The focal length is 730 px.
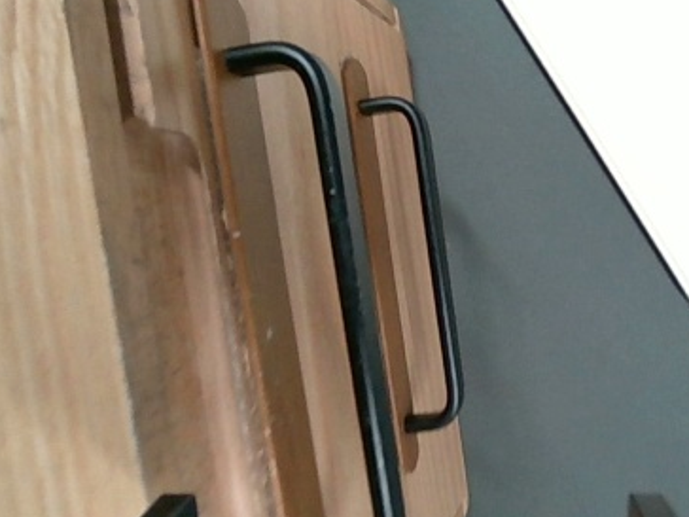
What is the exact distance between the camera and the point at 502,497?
494 mm

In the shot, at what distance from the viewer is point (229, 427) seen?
0.671ft

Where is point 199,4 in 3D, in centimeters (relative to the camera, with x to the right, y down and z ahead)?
(-3.8, -6.8, 20.1)

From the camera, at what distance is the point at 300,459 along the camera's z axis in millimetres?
230

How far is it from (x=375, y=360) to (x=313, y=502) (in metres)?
0.051

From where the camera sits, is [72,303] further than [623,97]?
No

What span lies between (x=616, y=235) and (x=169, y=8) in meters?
0.341

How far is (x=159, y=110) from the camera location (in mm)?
183

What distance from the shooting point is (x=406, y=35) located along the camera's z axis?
48.4cm

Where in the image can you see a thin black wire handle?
[349, 315]

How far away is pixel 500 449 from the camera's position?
0.491 m

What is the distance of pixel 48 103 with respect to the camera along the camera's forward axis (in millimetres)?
168

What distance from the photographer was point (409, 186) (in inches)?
16.08

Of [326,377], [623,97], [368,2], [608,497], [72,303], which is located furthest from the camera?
[608,497]

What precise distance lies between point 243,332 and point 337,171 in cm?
5.3

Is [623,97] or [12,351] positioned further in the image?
[623,97]

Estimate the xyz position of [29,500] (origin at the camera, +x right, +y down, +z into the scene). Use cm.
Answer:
(-7.4, 5.8, 18.6)

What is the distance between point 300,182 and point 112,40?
88mm
